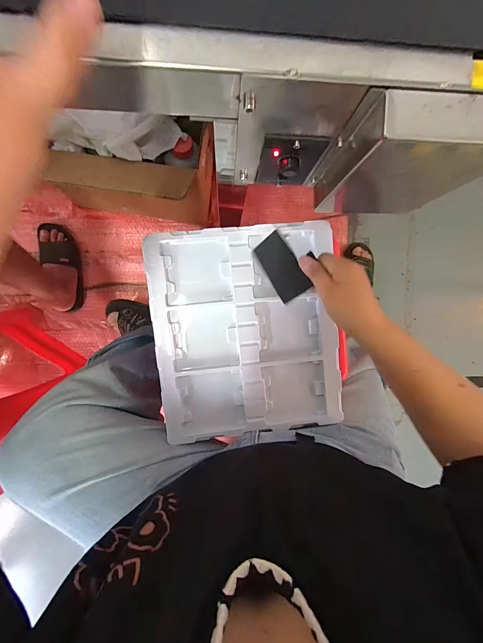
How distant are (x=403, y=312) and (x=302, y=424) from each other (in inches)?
28.75

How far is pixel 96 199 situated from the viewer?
0.828 meters

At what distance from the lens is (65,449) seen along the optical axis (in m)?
0.420

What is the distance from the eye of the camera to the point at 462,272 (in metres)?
1.055

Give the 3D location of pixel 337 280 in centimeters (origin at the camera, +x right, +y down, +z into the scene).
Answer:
(11.0, -4.6, 33.2)

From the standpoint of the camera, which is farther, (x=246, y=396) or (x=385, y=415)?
(x=385, y=415)

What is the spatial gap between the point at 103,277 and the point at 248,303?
660 mm

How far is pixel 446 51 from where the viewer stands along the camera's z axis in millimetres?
202

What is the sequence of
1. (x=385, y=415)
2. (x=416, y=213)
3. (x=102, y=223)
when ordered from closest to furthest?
1. (x=385, y=415)
2. (x=102, y=223)
3. (x=416, y=213)

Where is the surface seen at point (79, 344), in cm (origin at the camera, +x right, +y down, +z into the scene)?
(-50.4, 7.5, 93.6)

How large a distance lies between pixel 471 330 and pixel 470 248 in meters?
0.302

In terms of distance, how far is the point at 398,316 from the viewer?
99.8 cm

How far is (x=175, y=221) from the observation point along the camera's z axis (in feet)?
2.934

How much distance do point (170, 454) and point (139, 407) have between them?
0.124 meters

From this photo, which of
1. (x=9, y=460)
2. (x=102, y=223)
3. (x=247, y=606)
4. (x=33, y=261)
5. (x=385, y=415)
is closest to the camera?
(x=247, y=606)

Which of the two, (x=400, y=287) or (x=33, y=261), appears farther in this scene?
(x=400, y=287)

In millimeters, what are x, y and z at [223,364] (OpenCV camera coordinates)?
(-27, 68, 459)

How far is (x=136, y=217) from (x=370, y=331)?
0.796m

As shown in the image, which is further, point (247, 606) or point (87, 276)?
point (87, 276)

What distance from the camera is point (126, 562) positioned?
180 mm

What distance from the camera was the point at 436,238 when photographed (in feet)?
3.438

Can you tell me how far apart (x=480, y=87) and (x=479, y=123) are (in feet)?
0.078

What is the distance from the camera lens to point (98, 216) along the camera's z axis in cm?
86.5
